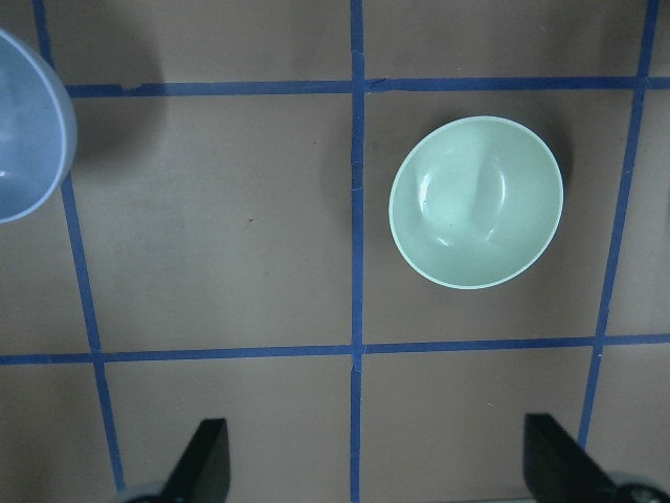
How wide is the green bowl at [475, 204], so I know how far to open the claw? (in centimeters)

Best guess: 13.4 cm.

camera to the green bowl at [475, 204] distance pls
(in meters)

About 0.426 m.

